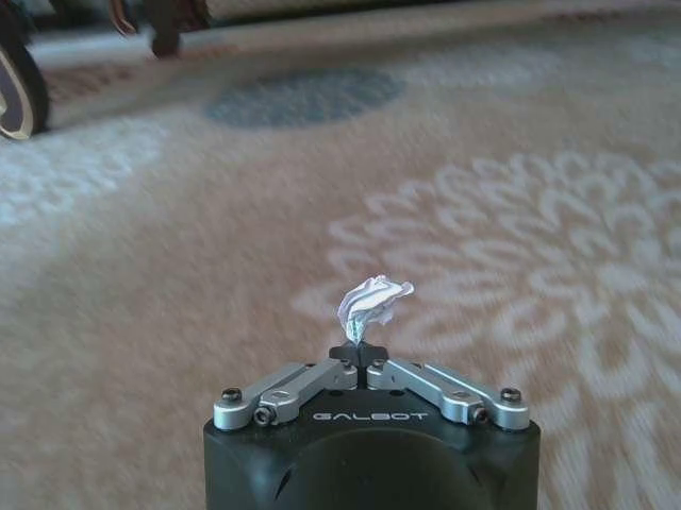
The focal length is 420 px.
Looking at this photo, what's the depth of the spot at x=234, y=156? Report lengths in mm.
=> It's roughly 547 millimetres from the lens.
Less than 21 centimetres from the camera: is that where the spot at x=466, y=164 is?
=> no
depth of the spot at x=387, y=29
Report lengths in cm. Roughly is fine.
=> I'd estimate 126 centimetres.
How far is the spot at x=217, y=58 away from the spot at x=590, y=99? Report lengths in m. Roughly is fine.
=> Looks like 0.95 metres.
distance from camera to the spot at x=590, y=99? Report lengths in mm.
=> Maybe 584 millimetres.
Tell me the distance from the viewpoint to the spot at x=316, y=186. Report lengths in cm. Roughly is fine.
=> 45 centimetres, roughly.
